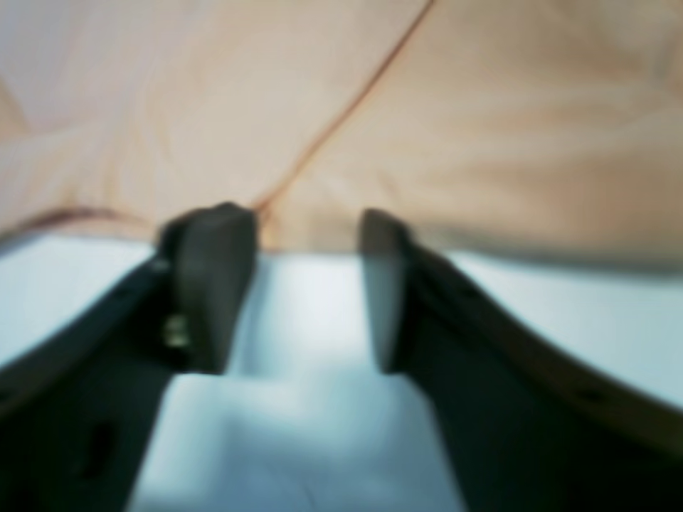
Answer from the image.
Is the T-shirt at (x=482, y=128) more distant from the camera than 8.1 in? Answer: No
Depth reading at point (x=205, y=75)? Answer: Around 6.4 in.
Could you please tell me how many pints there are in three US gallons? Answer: 24 US pints
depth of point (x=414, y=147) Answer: It's 6.0 in away.
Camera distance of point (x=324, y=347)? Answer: It's about 6.0 in away.
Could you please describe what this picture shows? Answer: This blurry close-up shows a pair of dark gripper fingers reaching towards the edge of some peach-coloured fabric that lies on a pale, bluish-white surface.
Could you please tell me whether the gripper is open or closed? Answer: The gripper is open, with a clear gap between its two fingers.
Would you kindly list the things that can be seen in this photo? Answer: I can see two dark gripper fingers, a peach-coloured piece of fabric and a pale bluish-white surface.
